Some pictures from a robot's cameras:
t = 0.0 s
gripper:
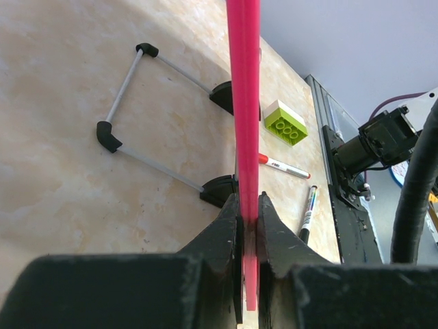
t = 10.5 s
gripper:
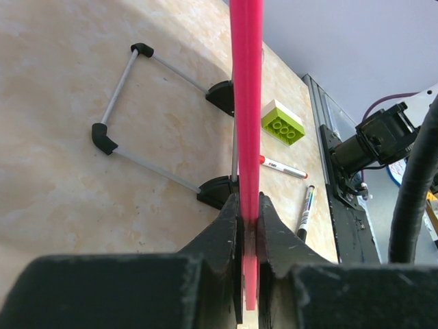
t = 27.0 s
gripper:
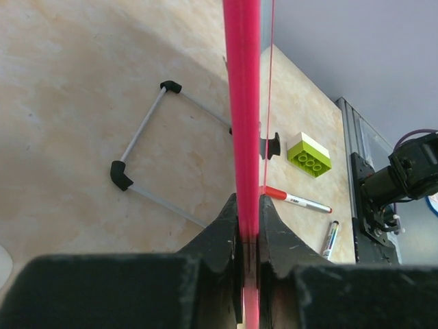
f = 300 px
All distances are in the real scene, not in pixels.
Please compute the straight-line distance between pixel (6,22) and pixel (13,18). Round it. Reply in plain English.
About 0.01 meters, straight-line.
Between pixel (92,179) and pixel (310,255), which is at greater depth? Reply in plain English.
Pixel (92,179) is deeper.
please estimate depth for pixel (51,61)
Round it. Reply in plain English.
0.27 meters from the camera.
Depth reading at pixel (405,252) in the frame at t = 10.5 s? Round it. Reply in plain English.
It's 0.09 meters away.
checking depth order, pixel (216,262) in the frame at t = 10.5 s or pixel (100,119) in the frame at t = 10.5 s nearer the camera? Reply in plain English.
Pixel (216,262) in the frame at t = 10.5 s, by the look of it.
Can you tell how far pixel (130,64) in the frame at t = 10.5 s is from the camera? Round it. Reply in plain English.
Close to 0.31 meters.
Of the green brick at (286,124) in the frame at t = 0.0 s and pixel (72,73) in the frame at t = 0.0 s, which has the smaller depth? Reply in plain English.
Pixel (72,73) in the frame at t = 0.0 s, by the look of it.
